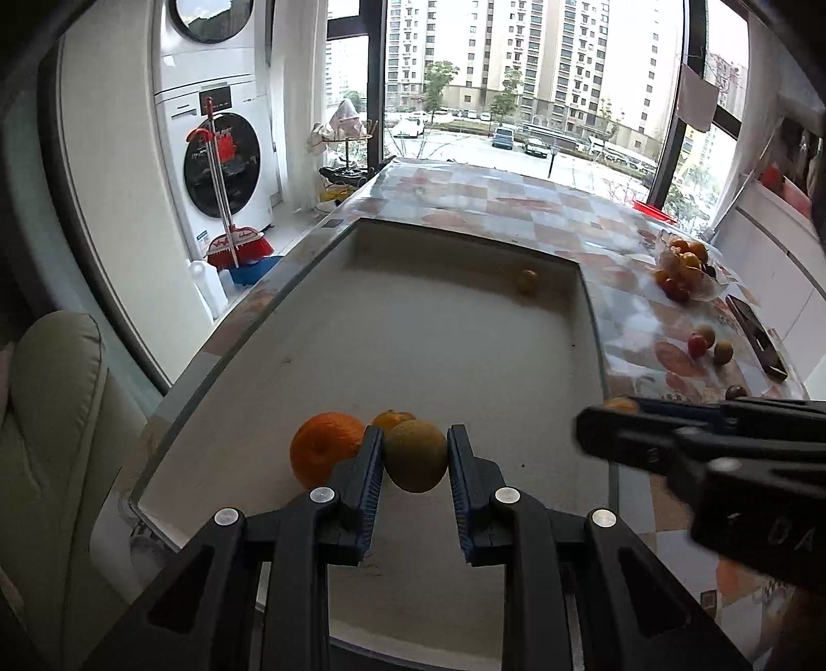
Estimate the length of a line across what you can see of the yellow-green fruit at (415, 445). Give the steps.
Actual span ≈ 2.7 cm
Opposite edges: (415, 418), (415, 493)
Span in the image = 493 - 418 = 75 px
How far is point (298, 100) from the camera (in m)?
1.173
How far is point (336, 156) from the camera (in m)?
1.513
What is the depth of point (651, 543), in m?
0.118
